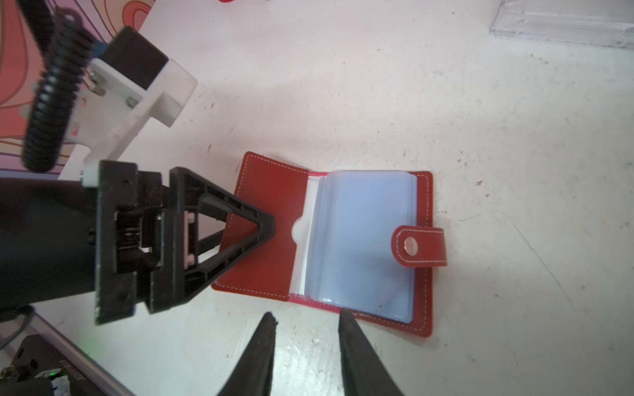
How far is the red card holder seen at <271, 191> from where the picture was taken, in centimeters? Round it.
About 19 centimeters.
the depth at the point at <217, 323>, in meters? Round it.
Maybe 0.19 meters.
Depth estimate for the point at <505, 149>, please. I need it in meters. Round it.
Roughly 0.16 meters from the viewpoint.
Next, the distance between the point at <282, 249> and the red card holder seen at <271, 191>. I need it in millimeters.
Just about 46 millimeters.
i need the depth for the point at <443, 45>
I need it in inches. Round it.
Close to 8 inches.
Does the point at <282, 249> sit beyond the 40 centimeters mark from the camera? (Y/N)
N.
